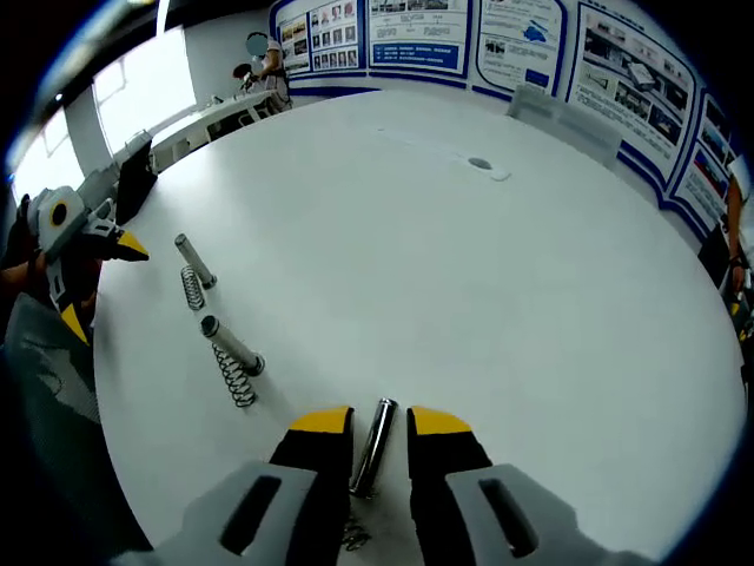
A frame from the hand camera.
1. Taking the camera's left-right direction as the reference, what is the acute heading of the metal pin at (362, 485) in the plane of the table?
Approximately 74°.
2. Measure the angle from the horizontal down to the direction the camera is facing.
Approximately 52°.
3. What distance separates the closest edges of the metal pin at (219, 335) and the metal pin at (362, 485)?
Approximately 7.9 cm.
